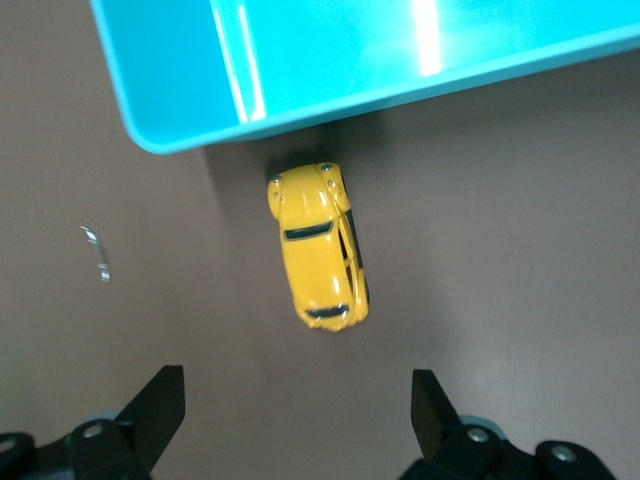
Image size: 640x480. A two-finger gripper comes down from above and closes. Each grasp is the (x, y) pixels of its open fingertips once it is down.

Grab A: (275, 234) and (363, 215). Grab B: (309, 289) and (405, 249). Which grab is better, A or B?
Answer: A

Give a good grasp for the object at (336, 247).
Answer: [[276, 257], [369, 234]]

